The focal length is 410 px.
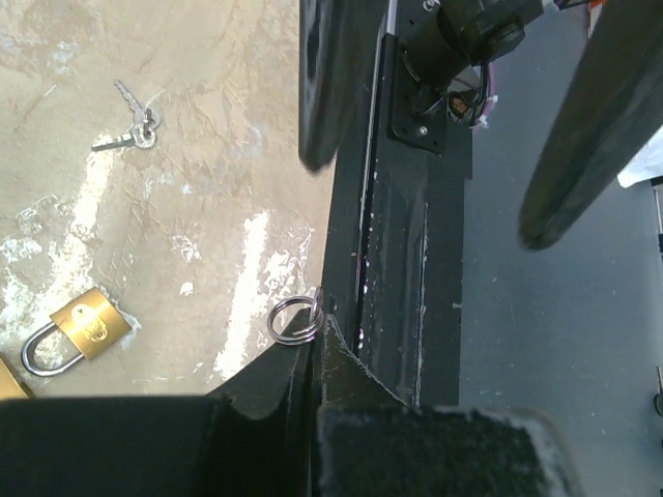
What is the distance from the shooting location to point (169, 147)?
314mm

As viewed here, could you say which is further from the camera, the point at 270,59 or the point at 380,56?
the point at 380,56

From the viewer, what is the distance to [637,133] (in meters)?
0.06

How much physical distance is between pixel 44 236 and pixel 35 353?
0.07m

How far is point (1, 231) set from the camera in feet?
0.83

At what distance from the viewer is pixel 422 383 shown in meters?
0.37

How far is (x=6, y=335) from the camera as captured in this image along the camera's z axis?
0.24 m

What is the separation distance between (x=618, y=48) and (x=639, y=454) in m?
0.61

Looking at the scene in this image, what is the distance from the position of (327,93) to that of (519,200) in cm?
46.6

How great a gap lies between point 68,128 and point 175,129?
0.236 ft

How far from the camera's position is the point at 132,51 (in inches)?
12.42

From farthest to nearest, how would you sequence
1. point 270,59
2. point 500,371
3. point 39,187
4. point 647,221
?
point 647,221, point 500,371, point 270,59, point 39,187

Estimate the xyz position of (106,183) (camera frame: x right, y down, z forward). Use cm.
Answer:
(-16.6, -4.9, 28.7)

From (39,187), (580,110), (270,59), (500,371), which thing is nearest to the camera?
(580,110)

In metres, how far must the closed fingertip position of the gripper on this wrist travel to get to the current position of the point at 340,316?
0.21

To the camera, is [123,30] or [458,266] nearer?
[123,30]

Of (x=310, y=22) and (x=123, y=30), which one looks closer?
(x=310, y=22)

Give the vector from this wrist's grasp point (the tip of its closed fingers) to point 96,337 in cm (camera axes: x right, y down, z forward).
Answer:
(-14.6, 3.0, 10.7)

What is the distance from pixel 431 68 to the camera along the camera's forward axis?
41.6cm

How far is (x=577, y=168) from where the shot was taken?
6.7 cm

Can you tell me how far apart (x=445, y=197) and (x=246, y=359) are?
0.858ft

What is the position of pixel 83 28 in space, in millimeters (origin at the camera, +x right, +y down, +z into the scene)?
(-192, -169, 302)

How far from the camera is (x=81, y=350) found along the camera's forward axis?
9.86 inches

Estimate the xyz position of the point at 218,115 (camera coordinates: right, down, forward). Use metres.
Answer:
(-0.101, -0.115, 0.338)

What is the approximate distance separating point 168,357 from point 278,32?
0.31 m

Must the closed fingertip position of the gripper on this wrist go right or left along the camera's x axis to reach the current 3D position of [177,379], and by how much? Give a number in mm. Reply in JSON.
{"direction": "left", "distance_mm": 105}

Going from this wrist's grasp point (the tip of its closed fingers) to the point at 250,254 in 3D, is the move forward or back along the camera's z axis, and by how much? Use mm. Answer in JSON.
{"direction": "forward", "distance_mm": 178}
